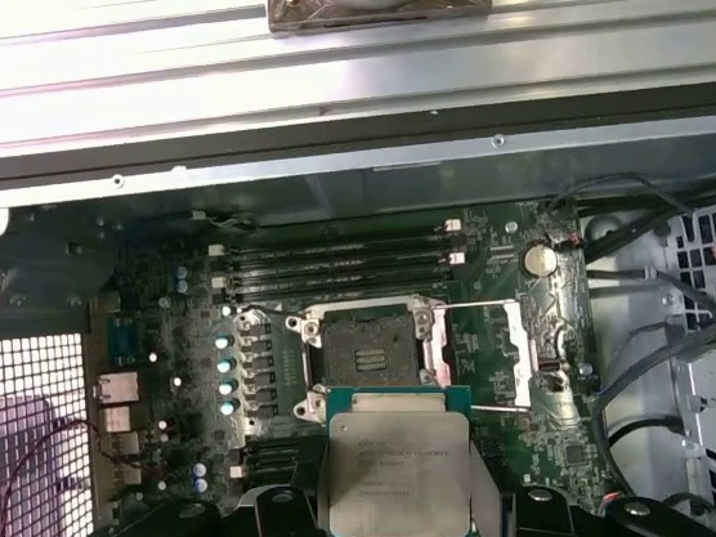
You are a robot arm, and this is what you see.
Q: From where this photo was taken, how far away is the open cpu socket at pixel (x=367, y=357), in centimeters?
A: Estimated at 32.1 cm.
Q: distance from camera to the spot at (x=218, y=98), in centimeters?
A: It's about 36.4 cm away.
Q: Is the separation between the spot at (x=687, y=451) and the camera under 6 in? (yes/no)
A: No.
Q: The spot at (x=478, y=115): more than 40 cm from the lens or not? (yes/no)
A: No.
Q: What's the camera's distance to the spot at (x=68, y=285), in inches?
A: The depth is 10.1 in.
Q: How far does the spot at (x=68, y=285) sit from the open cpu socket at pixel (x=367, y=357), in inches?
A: About 6.7 in, straight-line.
